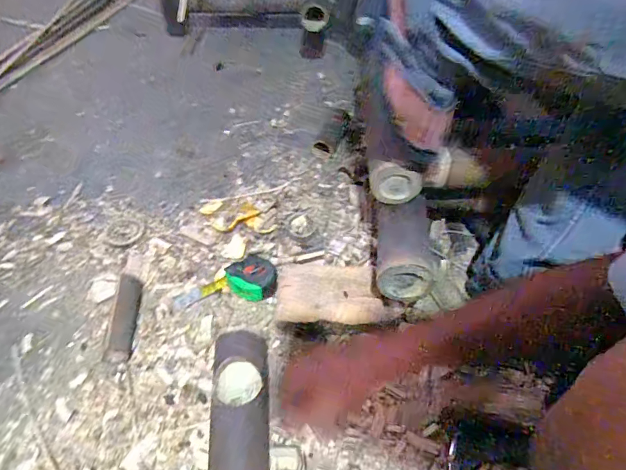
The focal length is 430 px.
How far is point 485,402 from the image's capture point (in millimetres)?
599

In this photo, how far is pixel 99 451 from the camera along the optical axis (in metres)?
0.55

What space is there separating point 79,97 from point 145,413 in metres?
0.82

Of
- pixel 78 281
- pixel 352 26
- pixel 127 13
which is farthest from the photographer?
pixel 127 13

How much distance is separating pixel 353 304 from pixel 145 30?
1.14 metres

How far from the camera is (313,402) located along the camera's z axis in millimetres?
601

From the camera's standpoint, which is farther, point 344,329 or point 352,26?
point 352,26

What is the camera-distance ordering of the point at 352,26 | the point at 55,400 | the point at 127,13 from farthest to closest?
the point at 127,13 > the point at 352,26 > the point at 55,400

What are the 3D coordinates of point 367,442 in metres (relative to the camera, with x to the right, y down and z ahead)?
(0.073, 0.280, 0.585)

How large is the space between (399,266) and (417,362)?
152 millimetres

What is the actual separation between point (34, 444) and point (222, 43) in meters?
1.08

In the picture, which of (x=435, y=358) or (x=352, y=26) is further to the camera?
(x=352, y=26)

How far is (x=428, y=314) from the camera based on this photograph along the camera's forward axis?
2.230 ft

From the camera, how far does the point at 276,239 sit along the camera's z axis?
2.580 ft

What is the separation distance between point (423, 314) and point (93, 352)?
0.52 m

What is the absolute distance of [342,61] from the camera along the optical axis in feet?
3.83

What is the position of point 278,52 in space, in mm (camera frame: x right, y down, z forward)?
(-100, -509, 1192)

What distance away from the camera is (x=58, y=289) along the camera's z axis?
70.9 centimetres

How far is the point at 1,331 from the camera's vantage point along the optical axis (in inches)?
25.86

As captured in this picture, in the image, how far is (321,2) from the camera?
997 millimetres

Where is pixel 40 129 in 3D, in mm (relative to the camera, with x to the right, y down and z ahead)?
(-647, -251, 965)

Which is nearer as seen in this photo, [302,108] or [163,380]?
[163,380]

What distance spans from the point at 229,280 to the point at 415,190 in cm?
33.4
